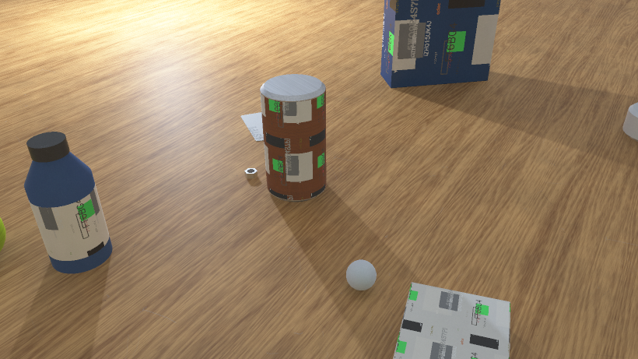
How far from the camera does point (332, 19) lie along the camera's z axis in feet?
3.928

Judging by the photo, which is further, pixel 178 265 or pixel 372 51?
pixel 372 51

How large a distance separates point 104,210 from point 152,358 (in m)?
0.220

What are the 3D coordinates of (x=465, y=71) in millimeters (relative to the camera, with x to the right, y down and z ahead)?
(233, -172, 849)

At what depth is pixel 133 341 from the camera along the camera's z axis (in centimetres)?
40.9

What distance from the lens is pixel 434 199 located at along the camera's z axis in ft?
1.878

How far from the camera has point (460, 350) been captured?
36.8cm

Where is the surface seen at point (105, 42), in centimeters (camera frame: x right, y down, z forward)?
(-43.2, -27.7, 107.1)

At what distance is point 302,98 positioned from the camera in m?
0.508

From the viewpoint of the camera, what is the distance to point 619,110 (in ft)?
2.493

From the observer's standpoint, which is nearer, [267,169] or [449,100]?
[267,169]

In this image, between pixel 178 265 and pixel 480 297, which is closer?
pixel 480 297

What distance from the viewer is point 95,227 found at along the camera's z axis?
47.0cm

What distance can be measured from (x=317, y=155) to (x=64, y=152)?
0.777 ft

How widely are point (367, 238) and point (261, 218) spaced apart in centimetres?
11.2

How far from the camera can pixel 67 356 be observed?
0.397m
